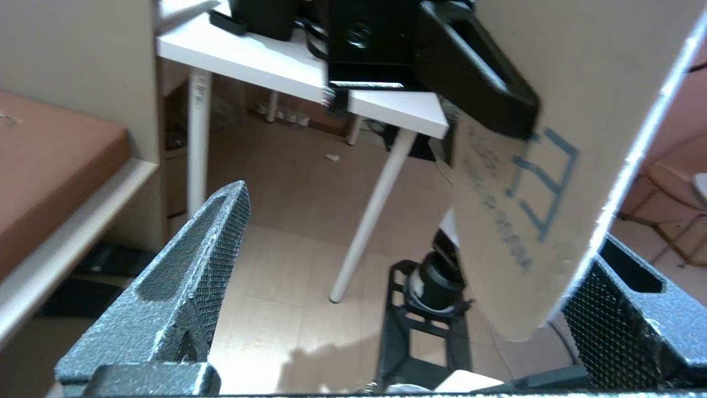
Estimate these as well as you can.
Operator: What's the 3D distance the spot at <489, 343> to the table near <287, 66>?
Options: 1.124 metres | 3.898 metres | 2.093 metres | 7.258 metres
Robot: 1.124 metres
Operator: i need the depth for the spot at <262, 111>
Options: 0.939 metres | 3.716 metres | 7.392 metres | 1.868 metres
Robot: 1.868 metres
Operator: Distance from camera: which is greater, the spot at <290, 19> or the spot at <113, 40>?
Options: the spot at <113, 40> | the spot at <290, 19>
Robot: the spot at <290, 19>
Operator: Check whether the spot at <226, 99> lies at a greater depth than the spot at <222, 59>.
Options: No | Yes
Robot: Yes
Operator: Give me the range from the camera to the table near <287, 66>.
Options: 0.733 metres | 1.478 metres
Robot: 0.733 metres
